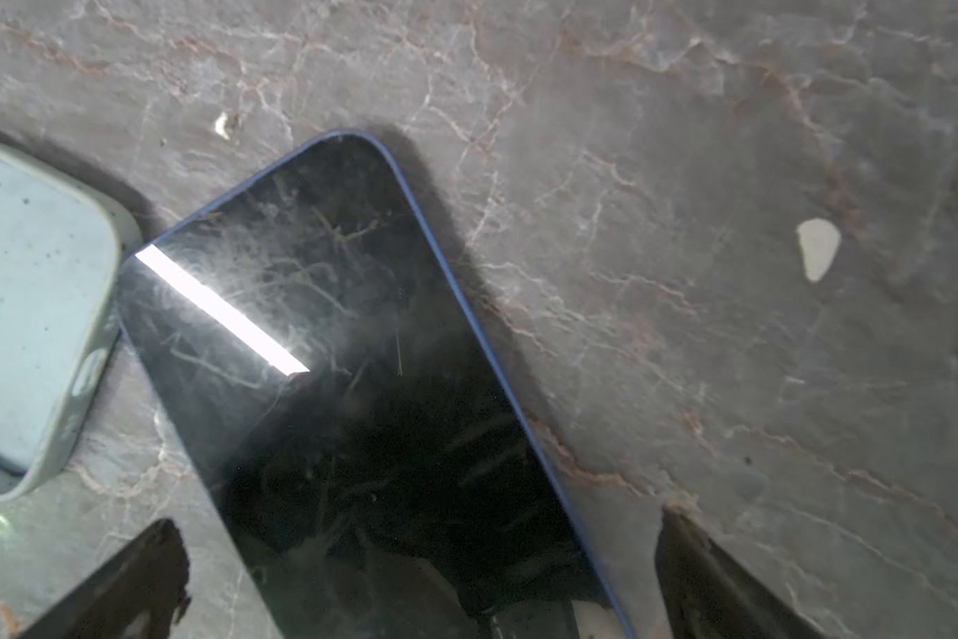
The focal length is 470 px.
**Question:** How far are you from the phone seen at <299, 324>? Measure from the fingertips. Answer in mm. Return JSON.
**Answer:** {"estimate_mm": 48}

